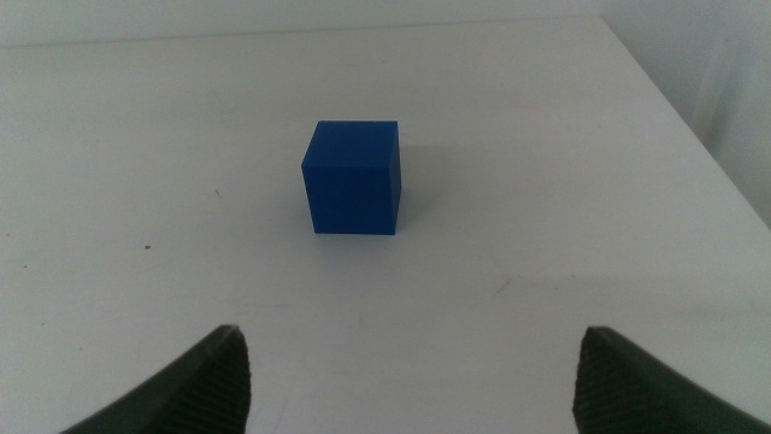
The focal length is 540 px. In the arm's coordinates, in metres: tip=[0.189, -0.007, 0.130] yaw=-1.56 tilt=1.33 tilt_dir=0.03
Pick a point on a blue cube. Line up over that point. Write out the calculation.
Blue cube: pixel (351, 177)
Spot straight below the gripper: below the image
Gap right in the image ≈ -0.029 m
Gap up in the image ≈ 0.189 m
Image right, in the arm's axes = (cos(yaw), sin(yaw)) = (cos(-1.56), sin(-1.56)) = (0.011, -1.000)
Image up, in the arm's axes = (-sin(yaw), cos(yaw)) = (1.000, 0.011)
Move = gap right × image right + gap up × image up = -0.029 × (0.011, -1.000) + 0.189 × (1.000, 0.011) = (0.189, 0.031) m
Target = tip + move = (0.189, -0.007) + (0.189, 0.031) = (0.378, 0.024) m
Distance to move = √(0.189² + 0.031²) = 0.192 m
Already lined up (within 0.02 m)? 0.192 ≥ 0.02, so no
